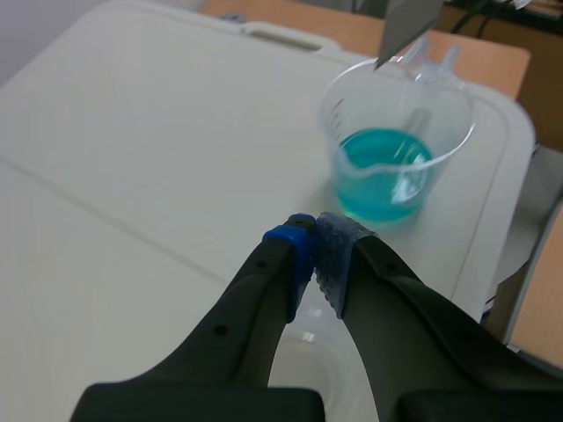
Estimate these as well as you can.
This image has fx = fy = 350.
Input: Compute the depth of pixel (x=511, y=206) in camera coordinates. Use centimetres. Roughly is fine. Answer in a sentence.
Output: Pixel (x=511, y=206) appears at a camera distance of 27 centimetres.
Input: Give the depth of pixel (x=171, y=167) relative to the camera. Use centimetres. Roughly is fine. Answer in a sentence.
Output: From the lens, pixel (x=171, y=167) is about 33 centimetres away.
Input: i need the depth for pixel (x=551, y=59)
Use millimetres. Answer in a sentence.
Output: Pixel (x=551, y=59) appears at a camera distance of 716 millimetres.
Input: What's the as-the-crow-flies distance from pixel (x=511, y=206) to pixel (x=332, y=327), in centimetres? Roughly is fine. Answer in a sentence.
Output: As the crow flies, pixel (x=511, y=206) to pixel (x=332, y=327) is 17 centimetres.
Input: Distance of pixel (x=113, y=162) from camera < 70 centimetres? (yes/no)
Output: Yes
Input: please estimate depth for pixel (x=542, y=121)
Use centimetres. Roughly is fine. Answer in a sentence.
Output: Pixel (x=542, y=121) has a depth from the camera of 83 centimetres.
